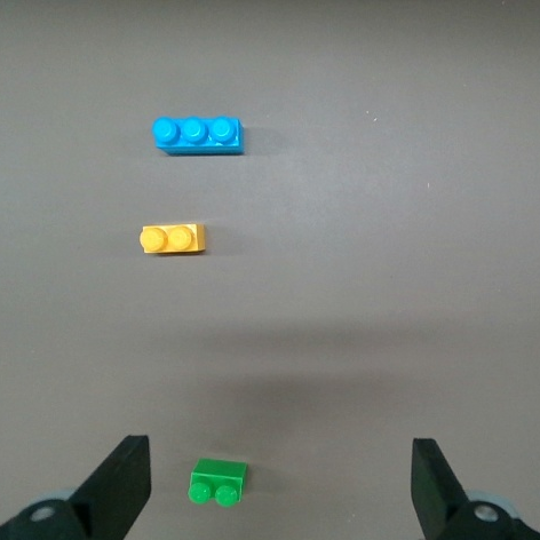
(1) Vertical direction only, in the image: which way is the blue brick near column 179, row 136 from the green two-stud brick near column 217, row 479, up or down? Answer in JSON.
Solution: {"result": "up"}
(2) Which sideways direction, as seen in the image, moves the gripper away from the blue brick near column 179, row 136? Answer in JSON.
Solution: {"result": "right"}
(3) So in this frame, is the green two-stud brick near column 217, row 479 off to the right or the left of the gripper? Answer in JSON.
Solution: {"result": "left"}
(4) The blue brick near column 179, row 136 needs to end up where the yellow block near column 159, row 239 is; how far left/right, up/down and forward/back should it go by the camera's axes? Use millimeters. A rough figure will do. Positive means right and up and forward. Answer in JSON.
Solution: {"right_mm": -20, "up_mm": -116, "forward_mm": -3}
